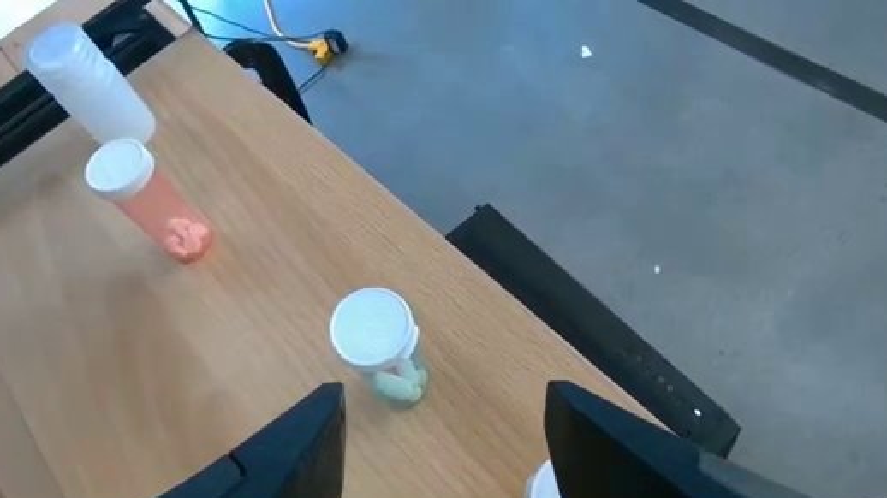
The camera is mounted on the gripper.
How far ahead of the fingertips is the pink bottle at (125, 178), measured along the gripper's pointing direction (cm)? 13.1 centimeters
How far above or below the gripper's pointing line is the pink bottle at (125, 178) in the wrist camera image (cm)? up by 2.6 centimeters
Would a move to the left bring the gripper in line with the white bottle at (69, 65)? yes
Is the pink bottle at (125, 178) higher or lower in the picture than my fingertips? higher
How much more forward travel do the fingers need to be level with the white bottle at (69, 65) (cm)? 18.9 centimeters
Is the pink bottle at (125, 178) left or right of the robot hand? left
